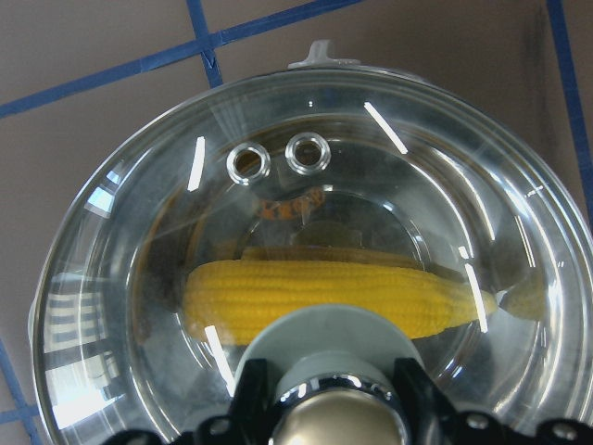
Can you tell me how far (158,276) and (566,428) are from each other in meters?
0.19

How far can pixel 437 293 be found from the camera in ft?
0.75

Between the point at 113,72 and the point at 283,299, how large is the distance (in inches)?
8.55

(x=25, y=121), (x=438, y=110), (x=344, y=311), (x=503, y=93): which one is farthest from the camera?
(x=25, y=121)

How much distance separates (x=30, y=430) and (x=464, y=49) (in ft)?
1.52

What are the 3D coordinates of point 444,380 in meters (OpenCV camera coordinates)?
(0.076, 0.086, 0.230)

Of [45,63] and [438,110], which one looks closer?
[438,110]

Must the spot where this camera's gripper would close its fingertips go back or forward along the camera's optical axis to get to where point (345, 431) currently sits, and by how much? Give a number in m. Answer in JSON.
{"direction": "back", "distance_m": 0.042}

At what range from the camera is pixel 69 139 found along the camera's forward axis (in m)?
0.33

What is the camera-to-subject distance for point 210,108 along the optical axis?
19.4 centimetres

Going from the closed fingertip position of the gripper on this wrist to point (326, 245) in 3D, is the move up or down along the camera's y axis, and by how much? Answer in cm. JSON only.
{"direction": "up", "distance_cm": 4.6}

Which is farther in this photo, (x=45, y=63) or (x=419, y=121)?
(x=45, y=63)

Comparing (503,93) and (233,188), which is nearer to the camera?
(233,188)

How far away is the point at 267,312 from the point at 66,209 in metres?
0.20

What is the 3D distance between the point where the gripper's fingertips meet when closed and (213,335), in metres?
0.09

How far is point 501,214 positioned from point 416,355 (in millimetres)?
89

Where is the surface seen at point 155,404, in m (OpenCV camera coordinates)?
(-0.074, 0.093, 0.215)

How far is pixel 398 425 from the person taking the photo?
121mm

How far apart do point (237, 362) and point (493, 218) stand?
0.451 feet

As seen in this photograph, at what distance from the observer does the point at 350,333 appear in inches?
5.79

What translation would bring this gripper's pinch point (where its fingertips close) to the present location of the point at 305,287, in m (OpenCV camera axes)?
(-0.009, -0.023, 0.073)

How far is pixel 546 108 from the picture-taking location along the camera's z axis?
0.994ft

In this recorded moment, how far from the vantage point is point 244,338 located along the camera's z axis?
229 millimetres

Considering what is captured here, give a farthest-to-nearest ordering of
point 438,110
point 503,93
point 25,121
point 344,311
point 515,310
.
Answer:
point 25,121 → point 503,93 → point 515,310 → point 438,110 → point 344,311

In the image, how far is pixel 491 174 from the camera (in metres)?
0.19

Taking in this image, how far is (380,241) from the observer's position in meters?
0.24

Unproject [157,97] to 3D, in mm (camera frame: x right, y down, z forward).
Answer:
(-107, -90, 317)
